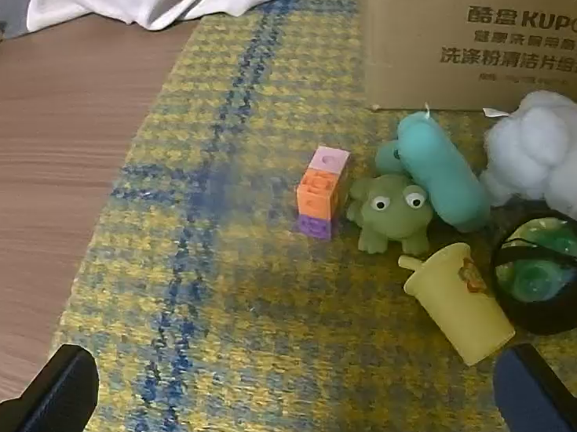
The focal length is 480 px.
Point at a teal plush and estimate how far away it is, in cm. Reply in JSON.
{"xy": [425, 150], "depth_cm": 25.2}
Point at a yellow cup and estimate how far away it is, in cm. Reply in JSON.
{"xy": [451, 288], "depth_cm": 22.8}
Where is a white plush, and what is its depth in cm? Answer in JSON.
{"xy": [546, 150], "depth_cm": 25.4}
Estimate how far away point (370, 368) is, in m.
0.24
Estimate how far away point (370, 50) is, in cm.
32.0
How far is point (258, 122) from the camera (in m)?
0.37
